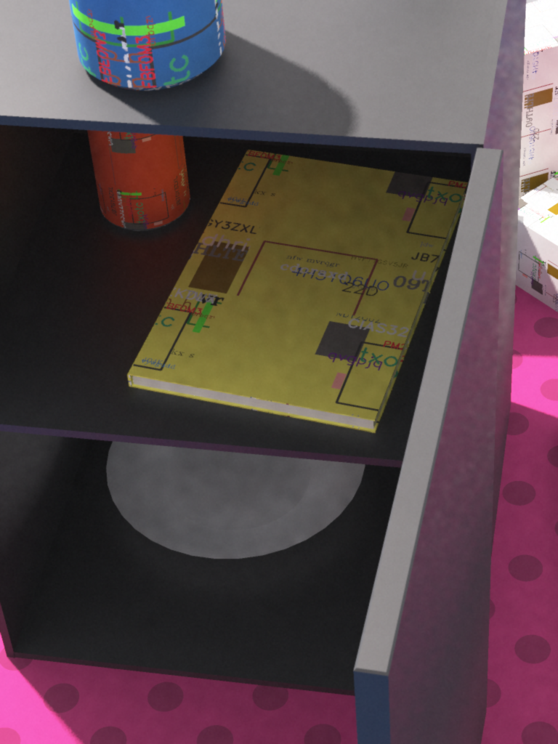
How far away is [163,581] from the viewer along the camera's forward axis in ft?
4.596

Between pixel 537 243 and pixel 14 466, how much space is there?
1.695ft

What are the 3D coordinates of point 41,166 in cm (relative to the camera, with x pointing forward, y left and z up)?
(133.1, 17.4, 15.1)

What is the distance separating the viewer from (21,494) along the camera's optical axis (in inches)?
53.05

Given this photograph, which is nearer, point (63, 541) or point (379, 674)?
point (379, 674)

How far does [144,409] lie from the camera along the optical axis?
1.183m

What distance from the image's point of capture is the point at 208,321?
122.2 cm

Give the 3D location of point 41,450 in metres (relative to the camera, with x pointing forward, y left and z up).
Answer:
(1.389, 0.181, -0.060)

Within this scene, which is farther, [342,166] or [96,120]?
[342,166]

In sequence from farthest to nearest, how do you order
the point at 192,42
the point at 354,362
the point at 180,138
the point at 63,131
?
the point at 63,131 > the point at 180,138 > the point at 354,362 > the point at 192,42

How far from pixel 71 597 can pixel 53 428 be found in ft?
0.851

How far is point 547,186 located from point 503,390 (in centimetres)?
30.0

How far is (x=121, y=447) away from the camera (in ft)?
4.851

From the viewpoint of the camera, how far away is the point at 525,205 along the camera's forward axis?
1.589m

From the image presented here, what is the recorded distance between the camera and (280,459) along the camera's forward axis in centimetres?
148.0

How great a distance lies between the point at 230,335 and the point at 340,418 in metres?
0.104

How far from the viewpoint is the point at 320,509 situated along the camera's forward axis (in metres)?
1.424

